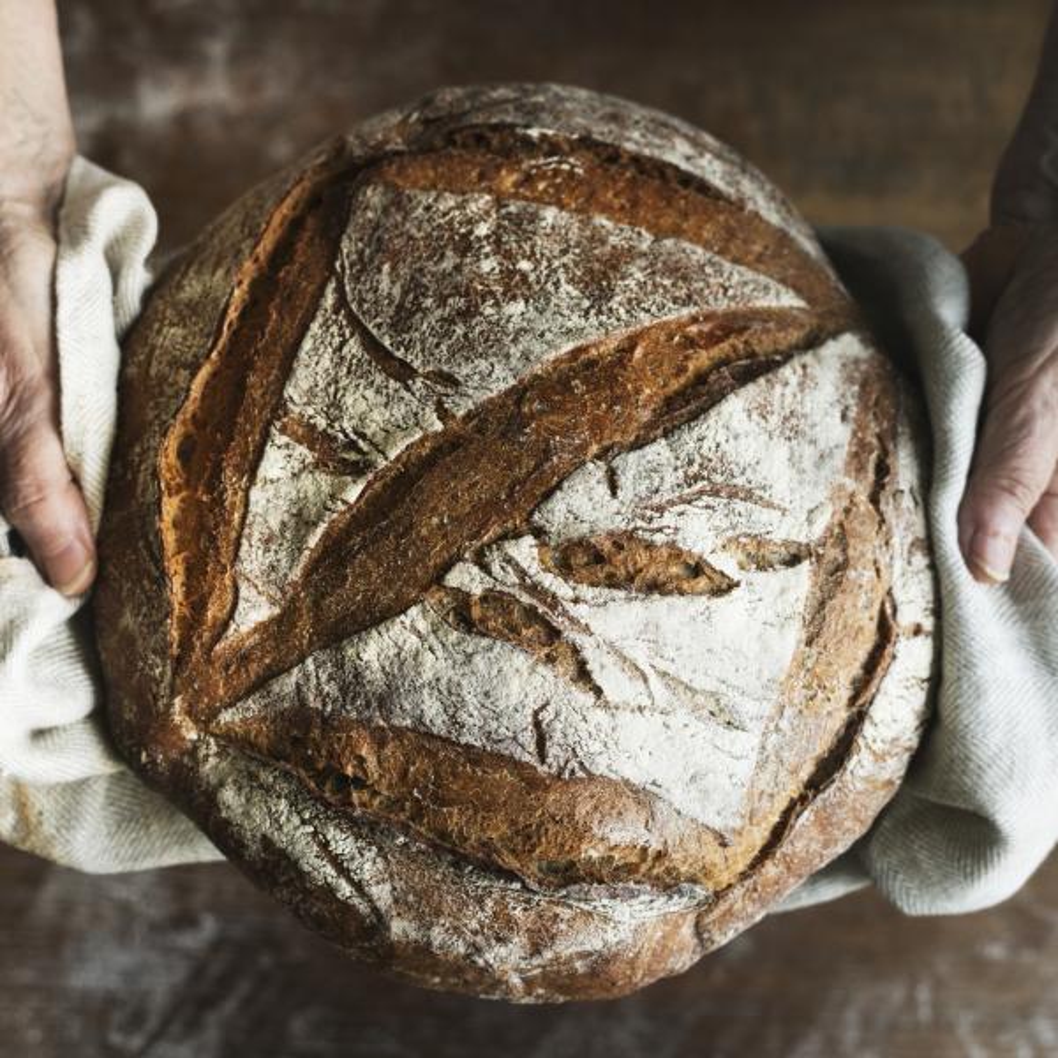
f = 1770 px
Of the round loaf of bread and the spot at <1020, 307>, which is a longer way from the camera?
spot at <1020, 307>
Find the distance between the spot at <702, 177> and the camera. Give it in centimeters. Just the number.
57.9
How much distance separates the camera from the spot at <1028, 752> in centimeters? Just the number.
56.6
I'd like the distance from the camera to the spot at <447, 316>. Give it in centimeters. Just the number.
54.2
